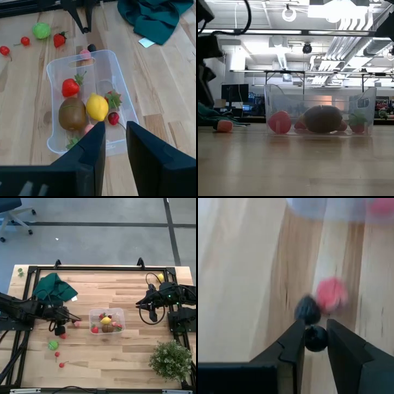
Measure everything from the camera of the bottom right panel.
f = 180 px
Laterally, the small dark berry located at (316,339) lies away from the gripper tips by 0.3 cm left.
